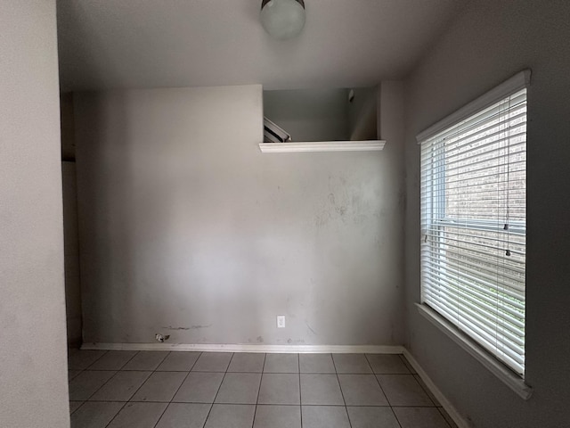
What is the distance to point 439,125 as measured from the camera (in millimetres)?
1465

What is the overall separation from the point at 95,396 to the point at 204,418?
0.86 metres

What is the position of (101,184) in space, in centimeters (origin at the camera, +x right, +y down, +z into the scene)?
(-173, -28, 214)

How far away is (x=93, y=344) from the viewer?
2.18m

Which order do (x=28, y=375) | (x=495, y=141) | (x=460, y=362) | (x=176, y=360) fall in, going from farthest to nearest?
(x=176, y=360)
(x=460, y=362)
(x=495, y=141)
(x=28, y=375)

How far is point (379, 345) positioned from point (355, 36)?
2.45 metres

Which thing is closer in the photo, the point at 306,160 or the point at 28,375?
the point at 28,375

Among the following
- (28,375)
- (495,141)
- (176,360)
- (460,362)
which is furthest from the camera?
(176,360)

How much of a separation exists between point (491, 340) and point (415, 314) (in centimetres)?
76

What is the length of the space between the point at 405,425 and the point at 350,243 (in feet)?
4.04

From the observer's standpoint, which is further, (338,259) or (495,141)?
(338,259)

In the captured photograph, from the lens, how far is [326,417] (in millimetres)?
1414

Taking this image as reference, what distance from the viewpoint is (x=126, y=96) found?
211 cm

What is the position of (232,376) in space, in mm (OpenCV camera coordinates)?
(-415, 1273, 1781)

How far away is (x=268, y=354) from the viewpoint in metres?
2.06

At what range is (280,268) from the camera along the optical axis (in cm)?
210

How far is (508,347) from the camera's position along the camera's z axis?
103 centimetres

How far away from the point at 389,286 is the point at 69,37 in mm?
2999

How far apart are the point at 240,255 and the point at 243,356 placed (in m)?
0.89

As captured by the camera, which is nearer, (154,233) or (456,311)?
(456,311)

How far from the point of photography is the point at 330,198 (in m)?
2.08

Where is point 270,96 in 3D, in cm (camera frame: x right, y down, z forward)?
(-19, -150, 291)

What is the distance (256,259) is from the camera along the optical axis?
6.92 ft
